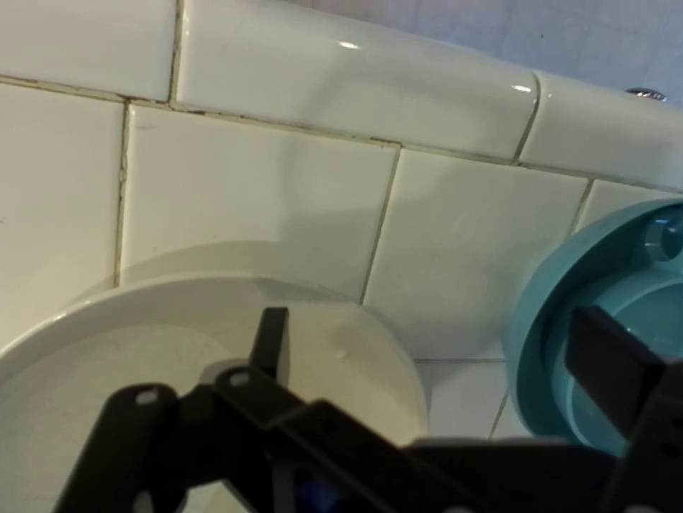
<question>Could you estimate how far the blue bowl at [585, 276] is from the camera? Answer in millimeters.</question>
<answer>Roughly 262 millimeters</answer>
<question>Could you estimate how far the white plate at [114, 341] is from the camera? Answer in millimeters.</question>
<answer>Roughly 210 millimeters</answer>
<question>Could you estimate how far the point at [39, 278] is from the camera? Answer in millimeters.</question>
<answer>Roughly 203 millimeters</answer>
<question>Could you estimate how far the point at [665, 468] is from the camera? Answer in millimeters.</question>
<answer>Roughly 80 millimeters</answer>
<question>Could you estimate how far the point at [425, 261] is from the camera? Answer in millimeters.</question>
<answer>Roughly 259 millimeters</answer>
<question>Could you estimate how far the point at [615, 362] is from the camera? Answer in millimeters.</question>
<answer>Roughly 135 millimeters</answer>
